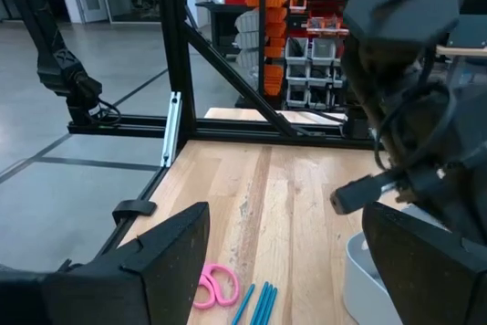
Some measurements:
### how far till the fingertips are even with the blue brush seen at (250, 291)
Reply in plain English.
Looks like 16.5 centimetres.

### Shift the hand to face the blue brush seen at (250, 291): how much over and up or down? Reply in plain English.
The move is 1.9 centimetres to the left and 19.8 centimetres down.

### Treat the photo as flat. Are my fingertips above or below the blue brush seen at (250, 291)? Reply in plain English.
In the photo, the fingertips are above the blue brush seen at (250, 291).

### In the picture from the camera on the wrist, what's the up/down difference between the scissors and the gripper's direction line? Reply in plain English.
Should be 19.2 centimetres down.

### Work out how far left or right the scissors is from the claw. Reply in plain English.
Roughly 6.9 centimetres to the left for the scissors.

